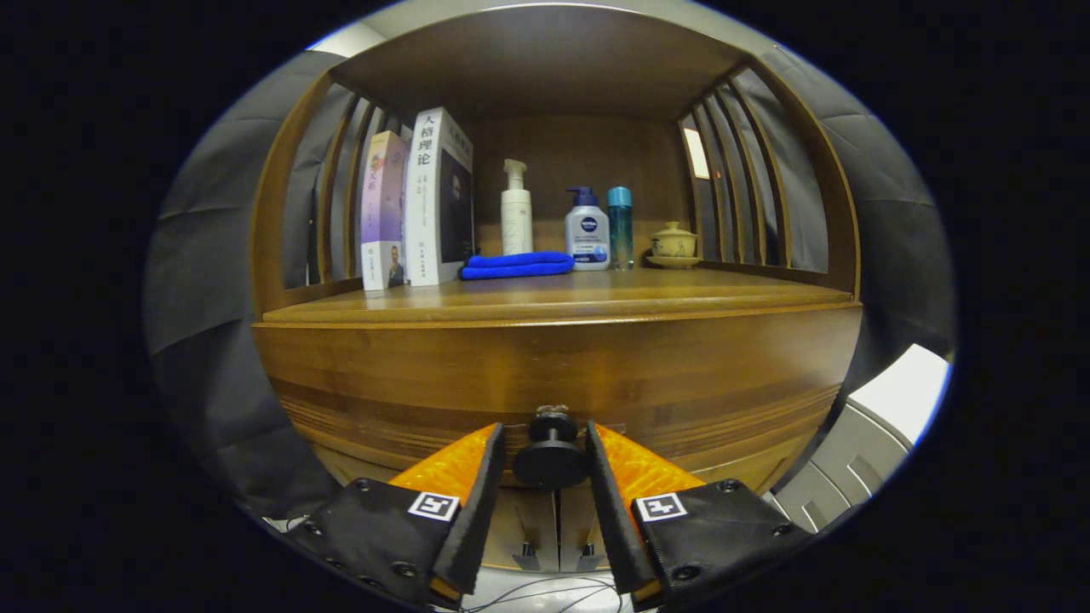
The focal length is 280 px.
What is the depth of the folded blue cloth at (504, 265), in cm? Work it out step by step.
Actual size ≈ 12.8 cm
Endpoints: (463, 268), (574, 261)
Size in the image = √((574 - 463)² + (268 - 261)²) = 111 px
Distance = focal length · actual size / size in the image = 280 · 12.8 / 111 = 32.3 cm
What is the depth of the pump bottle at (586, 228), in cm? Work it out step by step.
Actual size ≈ 5.9 cm
Endpoints: (565, 229), (609, 228)
Size in the image = √((609 - 565)² + (229 - 228)²) = 44 px
Distance = focal length · actual size / size in the image = 280 · 5.9 / 44 = 37.5 cm
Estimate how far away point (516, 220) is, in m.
0.352
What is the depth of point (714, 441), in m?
0.162
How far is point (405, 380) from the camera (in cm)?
14.8
